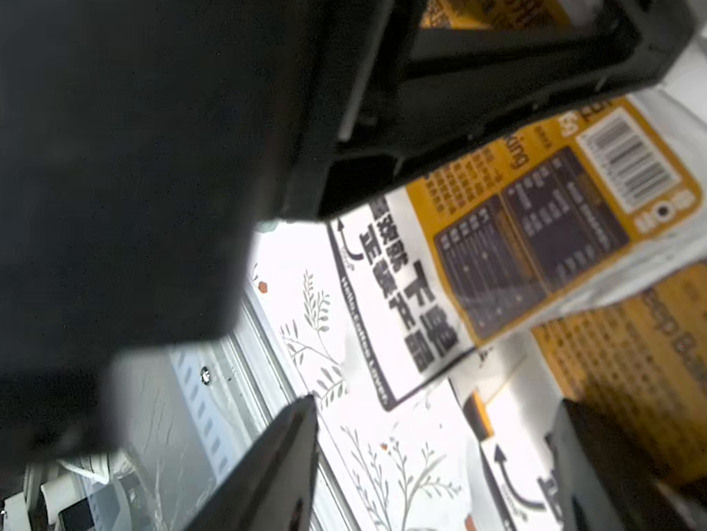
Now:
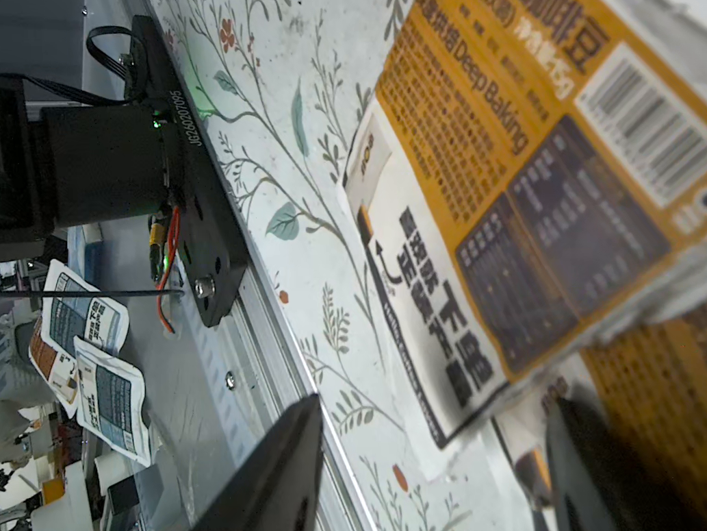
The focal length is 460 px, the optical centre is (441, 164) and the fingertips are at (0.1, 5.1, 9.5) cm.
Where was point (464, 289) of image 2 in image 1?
[438, 269]
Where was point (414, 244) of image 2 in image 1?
[383, 226]
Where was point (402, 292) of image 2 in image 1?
[363, 268]
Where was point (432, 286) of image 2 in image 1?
[399, 264]
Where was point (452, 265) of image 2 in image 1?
[427, 248]
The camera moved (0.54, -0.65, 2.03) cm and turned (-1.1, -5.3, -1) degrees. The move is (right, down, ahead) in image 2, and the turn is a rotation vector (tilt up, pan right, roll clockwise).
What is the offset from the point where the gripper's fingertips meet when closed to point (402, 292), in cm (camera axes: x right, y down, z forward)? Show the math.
Same point in image 1: (363, 268)
Lens distortion: small
With the camera's turn undone = (363, 268) rotated by (1.1, 5.3, 1) degrees = (405, 257)
Shift in y = 257 − 292 = -35 px
Pixels from centre = 257 − 164 = 93 px
Depth = (focal length × move down − pixels from centre × move ahead) / shift = (460 × (-0.65) − 93 × 2.03) / (-35) = (-299 − 188.79) / (-35) = -487.79 / (-35) = 13.9 cm
Right of the camera ≈ -1.2 cm
Down from the camera ≈ 3.6 cm
Offset = (right, down, depth) − fingertips = (-1.2, 3.6, 13.9) − (0.1, 5.1, 9.5) = (-1.3, -1.5, 4.4) cm
Between the fingers? no
